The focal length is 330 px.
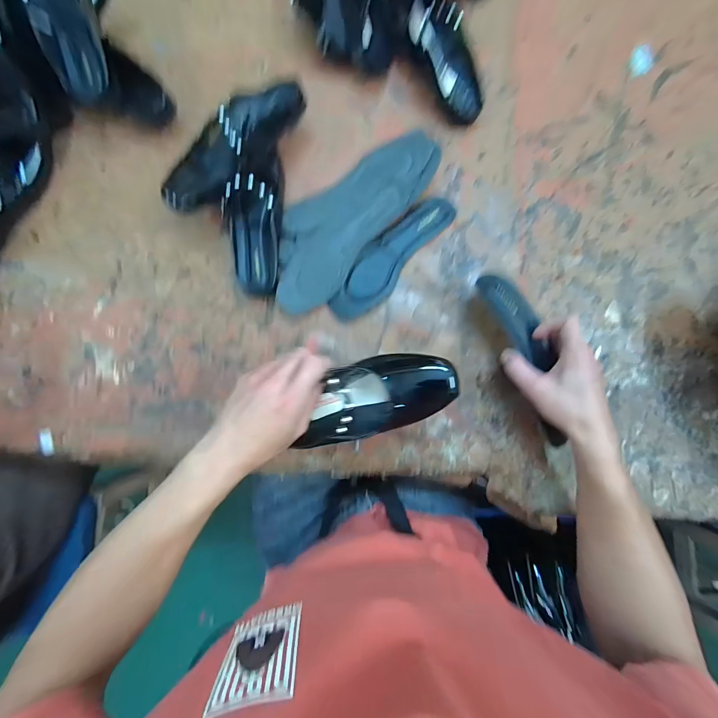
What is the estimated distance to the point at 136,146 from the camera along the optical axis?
0.502 m

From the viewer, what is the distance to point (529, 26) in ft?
1.608

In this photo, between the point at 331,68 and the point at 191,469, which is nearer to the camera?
the point at 191,469

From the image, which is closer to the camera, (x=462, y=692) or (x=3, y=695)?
(x=462, y=692)

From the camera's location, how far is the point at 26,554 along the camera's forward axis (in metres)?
0.521

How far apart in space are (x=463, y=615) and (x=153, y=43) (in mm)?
837

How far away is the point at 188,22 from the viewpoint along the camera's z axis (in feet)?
1.719

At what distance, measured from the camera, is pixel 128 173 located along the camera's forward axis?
1.612ft

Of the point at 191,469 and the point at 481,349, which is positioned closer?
the point at 191,469

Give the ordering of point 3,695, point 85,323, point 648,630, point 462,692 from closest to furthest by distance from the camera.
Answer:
point 462,692, point 3,695, point 648,630, point 85,323

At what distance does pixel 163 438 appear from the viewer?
1.487 feet

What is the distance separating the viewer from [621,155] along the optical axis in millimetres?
473

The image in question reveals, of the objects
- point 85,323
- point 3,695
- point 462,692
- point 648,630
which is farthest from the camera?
point 85,323

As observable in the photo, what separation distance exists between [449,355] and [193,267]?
379mm

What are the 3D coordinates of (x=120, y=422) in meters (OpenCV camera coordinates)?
(-0.326, 0.087, 0.458)

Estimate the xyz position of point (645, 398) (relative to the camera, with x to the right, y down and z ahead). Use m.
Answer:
(0.375, 0.051, 0.439)

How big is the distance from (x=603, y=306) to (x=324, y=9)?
567mm

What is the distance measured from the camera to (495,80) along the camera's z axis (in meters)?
0.484

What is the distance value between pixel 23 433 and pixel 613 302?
82.4cm

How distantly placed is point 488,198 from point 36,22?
61.0cm

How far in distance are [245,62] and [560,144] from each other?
0.481m

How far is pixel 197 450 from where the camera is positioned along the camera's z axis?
1.036 ft

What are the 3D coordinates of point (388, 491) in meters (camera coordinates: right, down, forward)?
(0.047, 0.207, 0.523)
